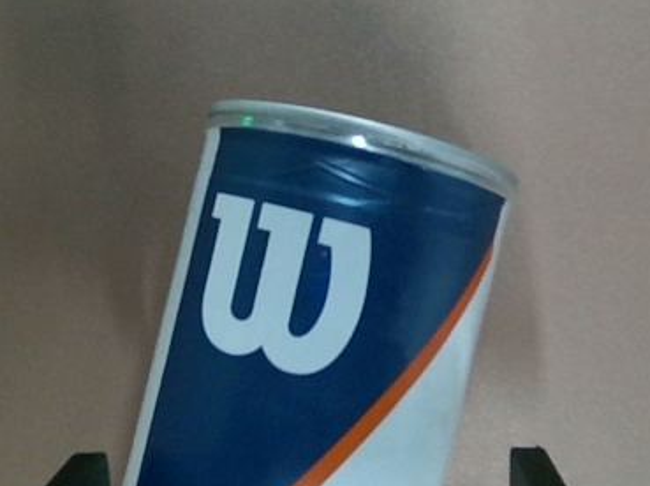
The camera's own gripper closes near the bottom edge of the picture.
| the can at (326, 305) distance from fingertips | 5.3 centimetres |
